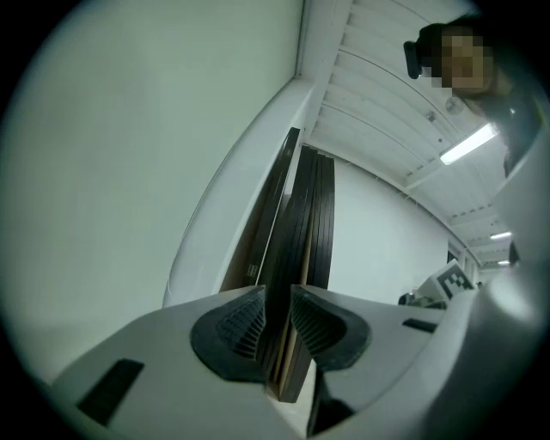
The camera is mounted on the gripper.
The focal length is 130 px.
<question>Camera distance of the dark boards located at (301, 223) in cm? Roughly is fine. It may not be in the frame, in which case answer "n/a".</question>
<answer>70</answer>
